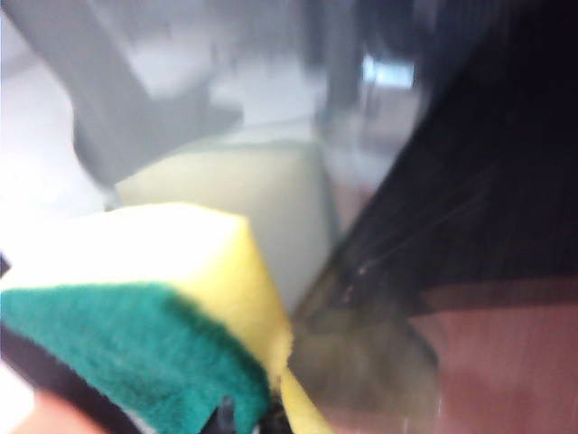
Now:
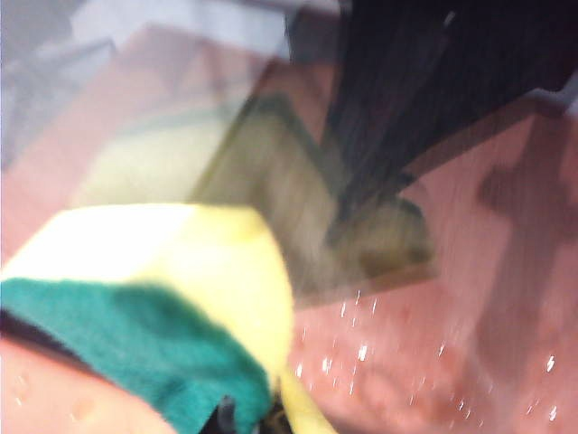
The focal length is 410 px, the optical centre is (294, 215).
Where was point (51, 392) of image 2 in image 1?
out of view
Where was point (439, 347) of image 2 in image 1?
out of view
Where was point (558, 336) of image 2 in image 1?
out of view
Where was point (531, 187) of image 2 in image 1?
out of view
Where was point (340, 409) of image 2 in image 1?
out of view
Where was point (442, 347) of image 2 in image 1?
out of view
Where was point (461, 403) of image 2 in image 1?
out of view
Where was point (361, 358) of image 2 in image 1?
out of view
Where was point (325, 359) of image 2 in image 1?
out of view
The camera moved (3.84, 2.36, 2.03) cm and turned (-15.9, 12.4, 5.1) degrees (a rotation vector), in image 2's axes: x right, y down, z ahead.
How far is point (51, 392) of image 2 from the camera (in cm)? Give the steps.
In image 1: out of view, so can't triangulate
Depth by eye ≈ 39.8 cm
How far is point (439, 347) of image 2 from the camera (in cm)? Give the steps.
In image 1: out of view, so can't triangulate
Depth by eye ≈ 41.7 cm
